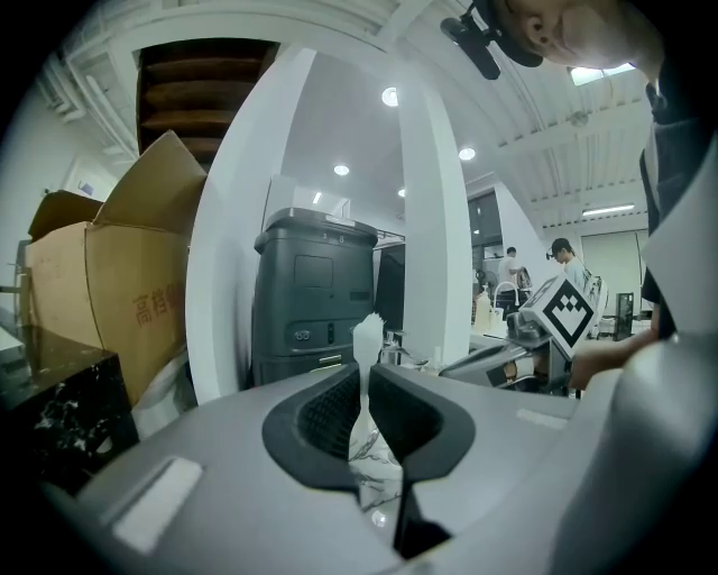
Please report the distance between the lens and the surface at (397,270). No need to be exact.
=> 98 centimetres
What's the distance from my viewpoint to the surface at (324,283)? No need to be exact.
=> 66 centimetres
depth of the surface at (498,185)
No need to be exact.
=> 386 centimetres
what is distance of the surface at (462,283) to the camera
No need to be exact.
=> 62 centimetres
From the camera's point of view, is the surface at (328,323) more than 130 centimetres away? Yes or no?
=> no
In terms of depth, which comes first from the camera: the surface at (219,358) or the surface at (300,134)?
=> the surface at (219,358)
